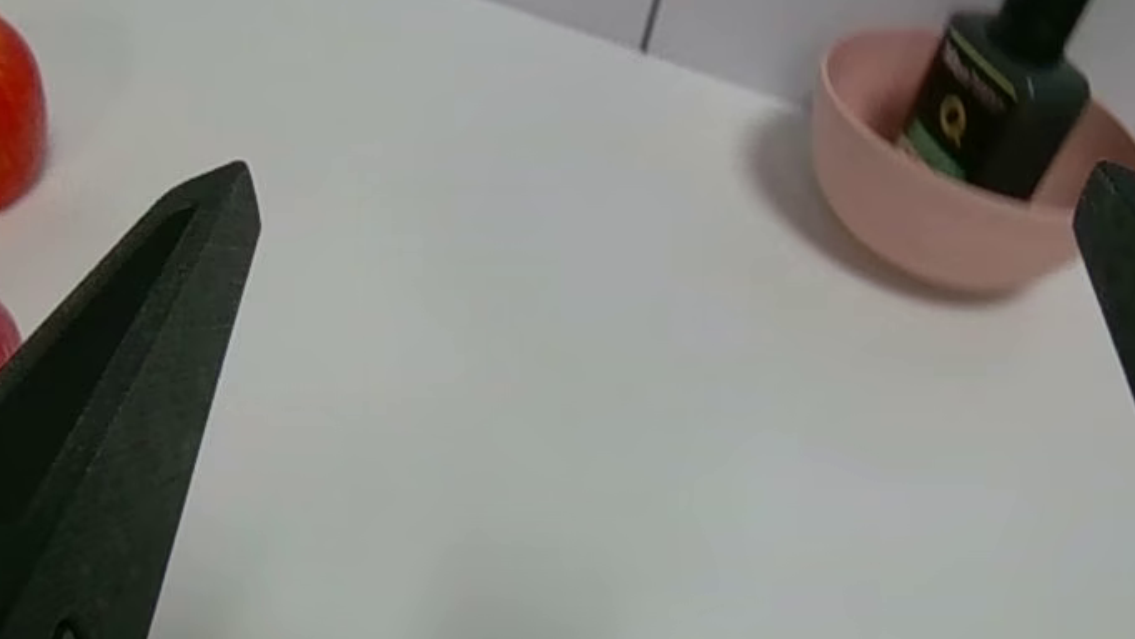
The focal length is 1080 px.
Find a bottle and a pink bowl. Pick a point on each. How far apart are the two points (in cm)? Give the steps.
Bottle: pixel (1001, 97), depth ≈ 43.7 cm
Pink bowl: pixel (979, 242), depth ≈ 43.3 cm
Gap across the image ≈ 6.0 cm
Depth gap = 43.7 - 43.3 = 0.4 cm
Distance = √(gap across the image² + depth gap²) = √(6.0² + 0.4²) = 6.0 cm
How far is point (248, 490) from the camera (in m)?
0.33
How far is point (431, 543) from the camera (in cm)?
33.3
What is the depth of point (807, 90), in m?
0.59
